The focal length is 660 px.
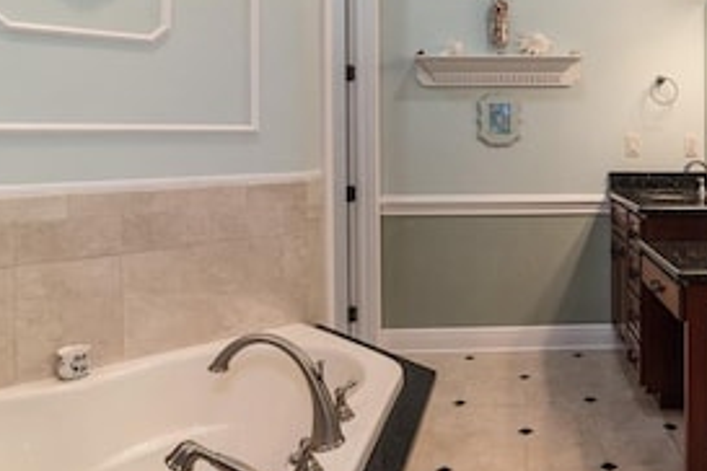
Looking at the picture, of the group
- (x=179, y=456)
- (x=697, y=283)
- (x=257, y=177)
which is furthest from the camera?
(x=257, y=177)

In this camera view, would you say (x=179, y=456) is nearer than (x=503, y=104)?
Yes

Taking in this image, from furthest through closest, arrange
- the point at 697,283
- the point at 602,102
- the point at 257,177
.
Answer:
the point at 602,102 → the point at 257,177 → the point at 697,283

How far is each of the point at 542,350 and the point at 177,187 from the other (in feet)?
7.27

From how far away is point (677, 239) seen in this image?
2483 mm

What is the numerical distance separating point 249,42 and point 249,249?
2.19ft

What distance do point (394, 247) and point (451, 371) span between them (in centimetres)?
73

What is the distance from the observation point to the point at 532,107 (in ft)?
11.2

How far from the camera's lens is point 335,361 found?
2.12 metres

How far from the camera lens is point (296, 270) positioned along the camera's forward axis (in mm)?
2400

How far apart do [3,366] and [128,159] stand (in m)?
0.59

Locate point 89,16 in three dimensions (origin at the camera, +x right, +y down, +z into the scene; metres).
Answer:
(-0.69, -0.62, 2.02)

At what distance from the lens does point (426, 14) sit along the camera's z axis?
3455mm

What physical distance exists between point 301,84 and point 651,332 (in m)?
1.72

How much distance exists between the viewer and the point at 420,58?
11.2 feet

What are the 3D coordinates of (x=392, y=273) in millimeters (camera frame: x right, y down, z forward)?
(246, 191, 3738)

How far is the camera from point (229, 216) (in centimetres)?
226

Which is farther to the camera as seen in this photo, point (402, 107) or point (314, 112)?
point (402, 107)

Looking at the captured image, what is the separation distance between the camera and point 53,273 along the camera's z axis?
205cm

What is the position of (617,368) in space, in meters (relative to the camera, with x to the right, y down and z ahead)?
(1.34, 0.68, 3.21)

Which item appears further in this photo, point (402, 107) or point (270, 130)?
point (402, 107)

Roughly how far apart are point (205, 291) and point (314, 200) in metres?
0.47

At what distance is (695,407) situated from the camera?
1971 millimetres
